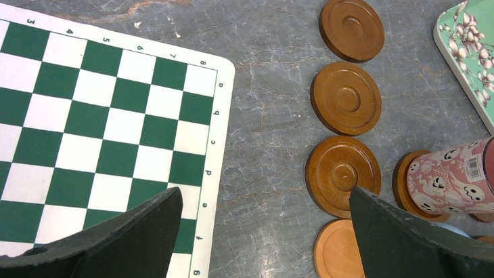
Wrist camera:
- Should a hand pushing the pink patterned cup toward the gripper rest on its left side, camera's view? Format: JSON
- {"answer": "no"}
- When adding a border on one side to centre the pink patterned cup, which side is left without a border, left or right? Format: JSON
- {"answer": "left"}
